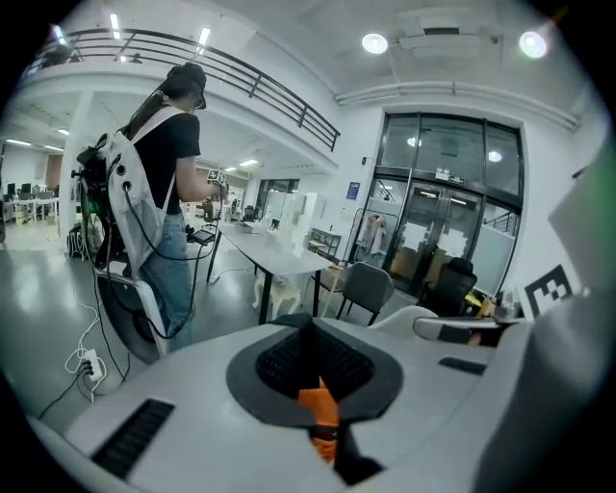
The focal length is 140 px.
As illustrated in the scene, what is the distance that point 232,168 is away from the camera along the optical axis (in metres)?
4.061

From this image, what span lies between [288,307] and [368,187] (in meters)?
3.299

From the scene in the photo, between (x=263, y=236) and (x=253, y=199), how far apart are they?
3.889m

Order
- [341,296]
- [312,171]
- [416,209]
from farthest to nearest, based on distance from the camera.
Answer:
[312,171]
[416,209]
[341,296]

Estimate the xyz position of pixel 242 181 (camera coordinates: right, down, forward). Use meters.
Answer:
(-2.120, -2.157, 4.360)

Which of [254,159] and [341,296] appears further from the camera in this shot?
[254,159]

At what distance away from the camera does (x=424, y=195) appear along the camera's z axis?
2.555 m

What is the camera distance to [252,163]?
12.995 ft

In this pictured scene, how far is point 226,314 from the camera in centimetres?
122.8

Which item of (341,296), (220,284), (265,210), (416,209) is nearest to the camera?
(220,284)

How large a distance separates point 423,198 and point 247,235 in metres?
3.483

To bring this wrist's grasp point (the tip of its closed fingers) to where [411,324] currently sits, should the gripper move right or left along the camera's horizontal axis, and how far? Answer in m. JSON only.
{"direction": "right", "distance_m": 0.521}

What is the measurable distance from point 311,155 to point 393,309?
3575 mm

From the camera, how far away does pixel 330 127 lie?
3.333 metres

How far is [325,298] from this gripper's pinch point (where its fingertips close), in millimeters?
2011

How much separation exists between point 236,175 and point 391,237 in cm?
478.6

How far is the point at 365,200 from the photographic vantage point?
3400 mm

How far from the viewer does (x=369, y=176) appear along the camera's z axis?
3223mm

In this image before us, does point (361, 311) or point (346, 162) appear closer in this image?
point (361, 311)

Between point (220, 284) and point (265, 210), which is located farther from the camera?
point (265, 210)

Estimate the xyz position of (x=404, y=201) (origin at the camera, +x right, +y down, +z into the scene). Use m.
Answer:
(2.200, -1.002, 2.814)

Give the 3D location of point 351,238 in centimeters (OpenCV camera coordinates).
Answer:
(114.6, -20.6, 355.6)

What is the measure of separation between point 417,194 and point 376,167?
122.0 centimetres

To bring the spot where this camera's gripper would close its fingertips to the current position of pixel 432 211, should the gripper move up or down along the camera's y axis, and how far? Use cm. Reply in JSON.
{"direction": "up", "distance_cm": 79.7}

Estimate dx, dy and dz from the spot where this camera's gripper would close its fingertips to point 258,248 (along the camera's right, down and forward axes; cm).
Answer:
(-37.3, -3.5, 97.1)

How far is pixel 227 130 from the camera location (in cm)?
252.3

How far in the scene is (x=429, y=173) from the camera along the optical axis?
2385 mm
